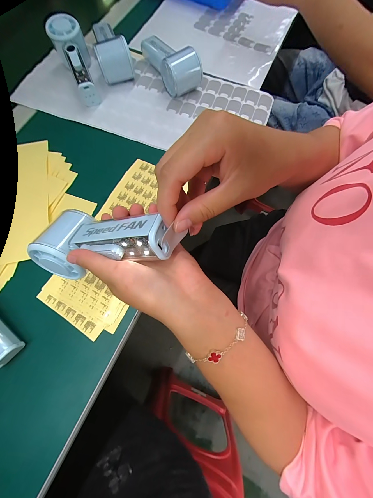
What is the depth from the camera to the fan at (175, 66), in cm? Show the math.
Edge pixels: (153, 35), (190, 91)
Real size across the line of sight: about 12.7 cm
Size in the image = sqrt((190 - 153)^2 + (91 - 35)^2) = 67 px
Focal length: about 200 px
Distance = focal length * real size / size in the image = 200 * 12.7 / 67 = 37.9 cm
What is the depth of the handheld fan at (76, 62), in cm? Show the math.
Edge pixels: (54, 13), (100, 102)
Real size across the line of sight: about 18.6 cm
Size in the image = sqrt((100 - 54)^2 + (102 - 13)^2) = 100 px
Distance = focal length * real size / size in the image = 200 * 18.6 / 100 = 37.2 cm
